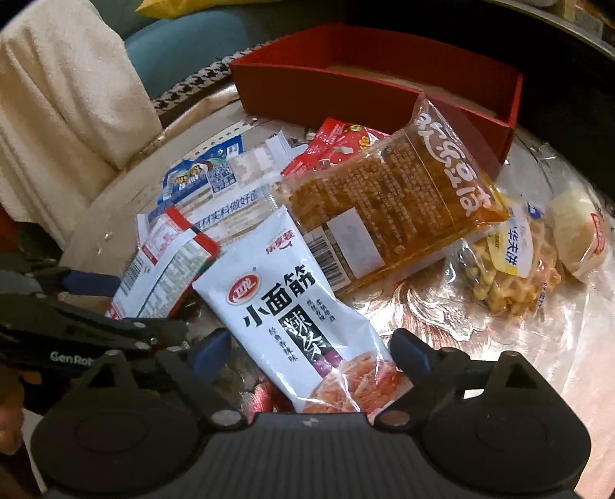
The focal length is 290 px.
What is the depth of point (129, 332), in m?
0.12
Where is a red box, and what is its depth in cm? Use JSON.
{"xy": [287, 80], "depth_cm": 22.9}
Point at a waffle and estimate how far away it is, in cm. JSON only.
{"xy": [502, 291], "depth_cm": 13.6}
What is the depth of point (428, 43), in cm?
25.2
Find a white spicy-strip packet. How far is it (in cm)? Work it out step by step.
Location: (268, 288)
Endpoints: (258, 364), (341, 302)
Size in the image = sqrt((341 - 258)**2 + (364 - 302)**2) = 104 px
Actual size ~ 5.3 cm
Distance from the camera = focal length * actual size / size in the image = 290 * 5.3 / 104 = 14.8 cm
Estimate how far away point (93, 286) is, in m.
0.18
